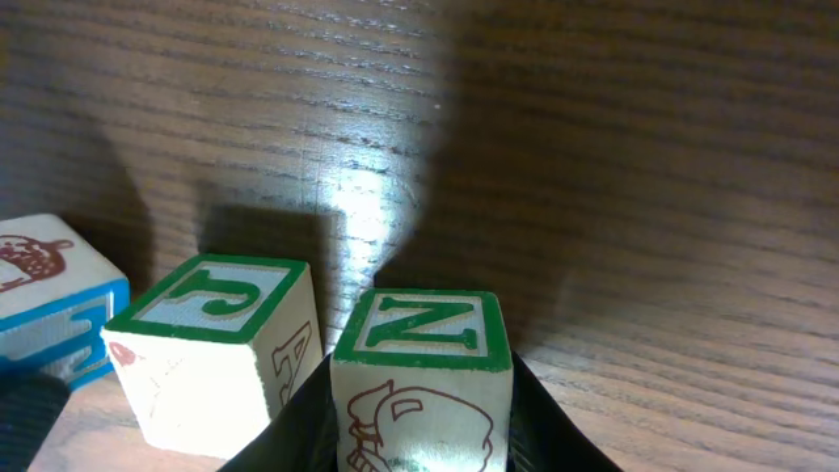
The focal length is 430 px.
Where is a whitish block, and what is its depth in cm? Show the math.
Location: (421, 369)
Edges: (332, 380), (511, 380)
Size in the image = 511 - 332 = 179 px
Actual size ≈ 3.0 cm
Distance from the camera = focal length * actual size / size in the image = 430 * 3.0 / 179 = 7.2 cm
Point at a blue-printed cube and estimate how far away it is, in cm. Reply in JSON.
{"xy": [62, 283], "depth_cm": 8.9}
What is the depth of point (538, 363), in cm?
9.9
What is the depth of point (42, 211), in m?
0.102
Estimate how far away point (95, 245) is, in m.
0.104
